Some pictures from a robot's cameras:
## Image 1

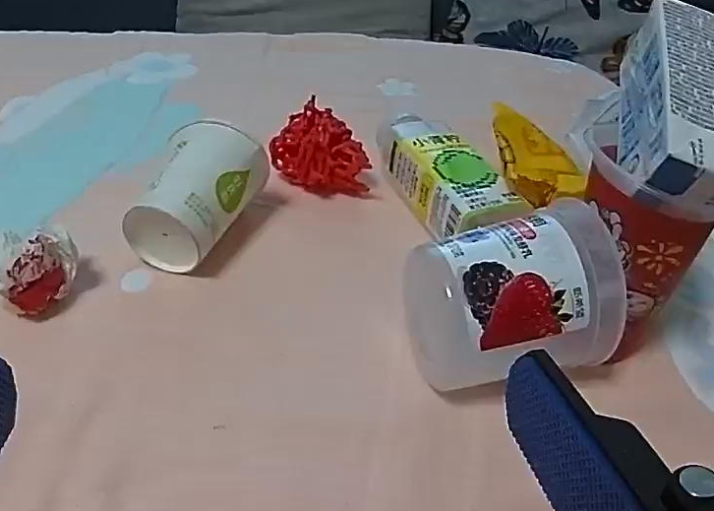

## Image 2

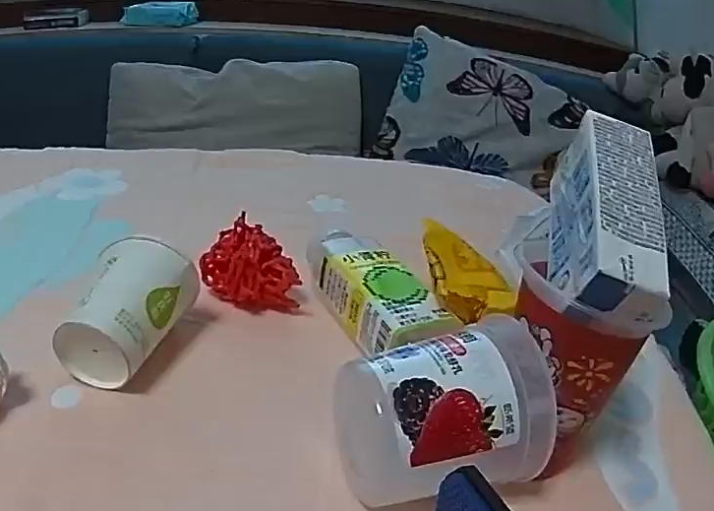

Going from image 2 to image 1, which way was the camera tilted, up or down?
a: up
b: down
b
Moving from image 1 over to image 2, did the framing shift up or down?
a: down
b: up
b
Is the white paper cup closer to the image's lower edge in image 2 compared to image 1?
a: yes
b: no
a
